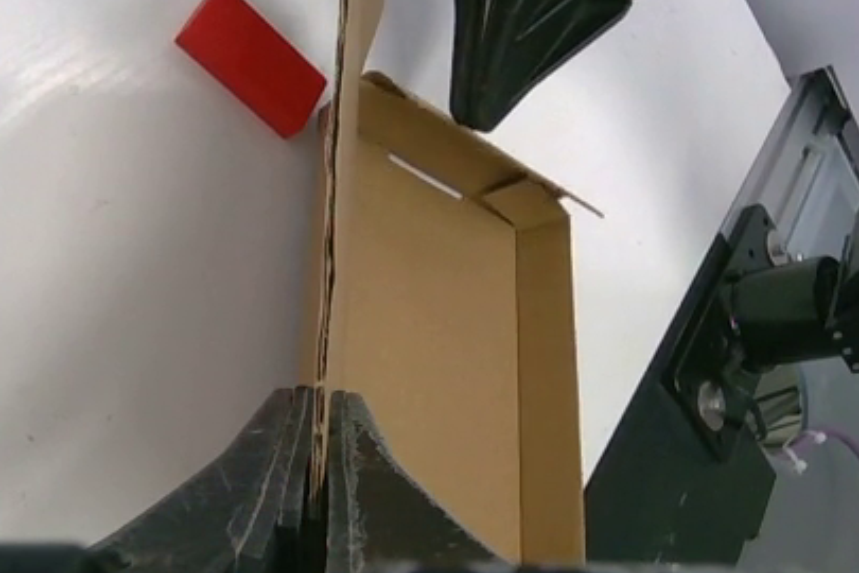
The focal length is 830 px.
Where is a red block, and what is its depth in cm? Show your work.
Pixel: (255, 58)
Edge pixels: (196, 9), (313, 113)
Span in pixels = √((313 - 196)² + (113 - 9)²) = 157 px
True span ≈ 6.0 cm
Distance from the camera = focal length · true span / span in pixels = 830 · 6.0 / 157 = 31.7 cm
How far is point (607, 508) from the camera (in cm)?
42.4
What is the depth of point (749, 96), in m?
0.626
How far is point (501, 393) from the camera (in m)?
0.378
